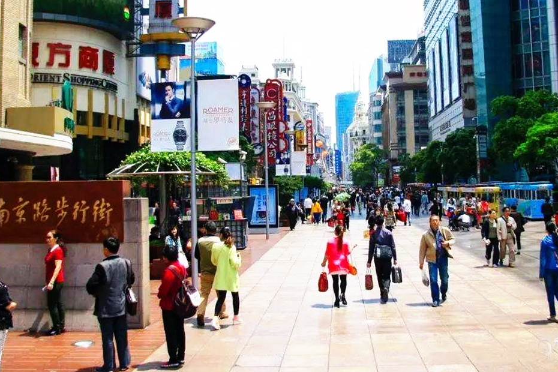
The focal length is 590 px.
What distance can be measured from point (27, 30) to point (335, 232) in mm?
24342

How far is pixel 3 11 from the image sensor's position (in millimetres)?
26444

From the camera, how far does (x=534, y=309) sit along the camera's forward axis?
10.7m

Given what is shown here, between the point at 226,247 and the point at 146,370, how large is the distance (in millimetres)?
2844

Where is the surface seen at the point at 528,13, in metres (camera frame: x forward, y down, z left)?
(64.45, -18.87, -27.25)

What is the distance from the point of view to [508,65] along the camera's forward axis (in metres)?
64.5

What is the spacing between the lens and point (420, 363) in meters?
7.46

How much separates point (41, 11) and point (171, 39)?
10.1m

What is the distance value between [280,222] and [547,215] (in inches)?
650

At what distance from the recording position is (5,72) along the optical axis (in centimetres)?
2664

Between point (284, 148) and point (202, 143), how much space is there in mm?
28615

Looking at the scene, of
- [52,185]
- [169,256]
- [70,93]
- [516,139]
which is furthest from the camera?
[516,139]

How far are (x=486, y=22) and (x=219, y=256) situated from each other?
62401 mm

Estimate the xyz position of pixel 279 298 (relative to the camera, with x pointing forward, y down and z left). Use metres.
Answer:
(12.49, 2.37, -0.02)

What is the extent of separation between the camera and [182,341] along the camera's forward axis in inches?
296

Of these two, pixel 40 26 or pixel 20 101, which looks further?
pixel 40 26

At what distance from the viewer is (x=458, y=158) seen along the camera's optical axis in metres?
61.6

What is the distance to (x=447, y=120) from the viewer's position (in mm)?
79050

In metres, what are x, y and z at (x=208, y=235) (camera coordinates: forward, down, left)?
(10.25, 0.86, 1.23)

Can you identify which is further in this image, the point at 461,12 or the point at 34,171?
the point at 461,12

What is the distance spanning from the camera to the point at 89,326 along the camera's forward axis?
9.71 metres

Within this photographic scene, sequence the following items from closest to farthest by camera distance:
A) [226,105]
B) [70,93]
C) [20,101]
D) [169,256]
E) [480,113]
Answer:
1. [169,256]
2. [226,105]
3. [20,101]
4. [70,93]
5. [480,113]

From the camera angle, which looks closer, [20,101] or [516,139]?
[20,101]
